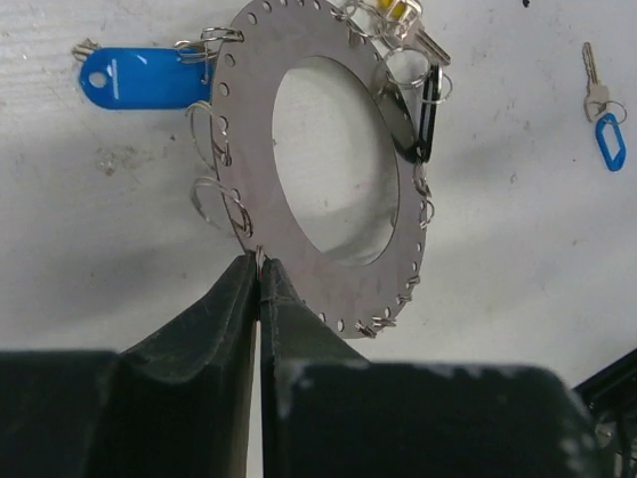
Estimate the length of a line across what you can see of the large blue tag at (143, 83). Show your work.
Actual size ≈ 2.2 cm
Edges: (143, 48), (143, 108)
Apparent size = 108 − 48 = 60 px
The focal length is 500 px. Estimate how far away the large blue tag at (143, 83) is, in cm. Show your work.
Distance = focal length × actual size / apparent size = 500 × 2.2 / 60 = 18.3 cm
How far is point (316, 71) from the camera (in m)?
0.225
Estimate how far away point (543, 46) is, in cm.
30.3
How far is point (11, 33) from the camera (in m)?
0.165
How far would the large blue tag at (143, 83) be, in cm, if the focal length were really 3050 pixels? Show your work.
Distance = focal length × actual size / apparent size = 3050 × 2.2 / 60 = 111.8 cm
